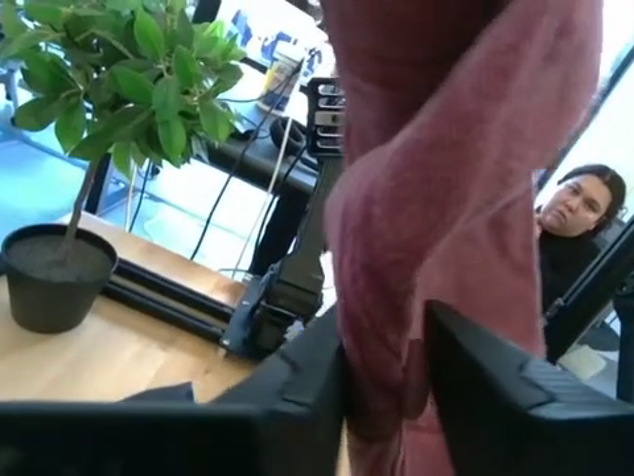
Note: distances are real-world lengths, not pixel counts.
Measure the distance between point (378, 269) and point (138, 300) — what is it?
64.6 cm

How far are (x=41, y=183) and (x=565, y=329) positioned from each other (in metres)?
2.85

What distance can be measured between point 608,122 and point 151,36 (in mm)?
3090

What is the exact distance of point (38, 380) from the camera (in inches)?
19.54

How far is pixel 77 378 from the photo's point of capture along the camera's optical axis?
518 millimetres

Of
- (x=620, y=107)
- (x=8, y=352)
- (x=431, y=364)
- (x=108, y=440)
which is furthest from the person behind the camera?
(x=620, y=107)

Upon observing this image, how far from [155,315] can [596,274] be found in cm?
63.2

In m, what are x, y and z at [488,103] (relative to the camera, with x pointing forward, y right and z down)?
(0.081, 0.033, -0.026)

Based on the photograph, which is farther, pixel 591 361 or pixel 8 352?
pixel 591 361

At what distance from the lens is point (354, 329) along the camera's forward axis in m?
0.09

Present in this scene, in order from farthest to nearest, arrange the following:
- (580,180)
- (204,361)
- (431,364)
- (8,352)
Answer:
(580,180) → (204,361) → (8,352) → (431,364)

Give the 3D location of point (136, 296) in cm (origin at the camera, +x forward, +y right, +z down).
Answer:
(66.2, -27.3, 8.9)

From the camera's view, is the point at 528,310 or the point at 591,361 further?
the point at 591,361

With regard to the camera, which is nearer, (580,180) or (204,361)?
(204,361)

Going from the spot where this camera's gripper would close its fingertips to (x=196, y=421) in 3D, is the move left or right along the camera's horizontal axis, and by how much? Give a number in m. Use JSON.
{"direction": "left", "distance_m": 0.026}

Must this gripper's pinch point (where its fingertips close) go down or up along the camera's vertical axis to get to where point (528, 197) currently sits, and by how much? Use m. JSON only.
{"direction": "up", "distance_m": 0.030}

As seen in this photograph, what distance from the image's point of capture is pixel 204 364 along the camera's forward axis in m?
0.62

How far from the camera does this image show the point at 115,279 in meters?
0.68

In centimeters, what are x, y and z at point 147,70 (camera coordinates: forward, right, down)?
(37.5, -14.6, -14.4)

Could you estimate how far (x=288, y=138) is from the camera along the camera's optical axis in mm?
1128

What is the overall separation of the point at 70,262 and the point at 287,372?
57.0cm

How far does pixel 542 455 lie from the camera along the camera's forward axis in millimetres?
49

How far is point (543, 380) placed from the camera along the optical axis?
0.202ft

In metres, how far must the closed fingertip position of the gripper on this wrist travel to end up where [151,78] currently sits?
0.35

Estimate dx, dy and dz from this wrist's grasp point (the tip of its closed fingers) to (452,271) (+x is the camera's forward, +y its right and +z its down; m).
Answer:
(0.001, 0.020, -0.011)

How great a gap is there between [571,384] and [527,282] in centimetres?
5.9

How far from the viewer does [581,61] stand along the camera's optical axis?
0.279ft
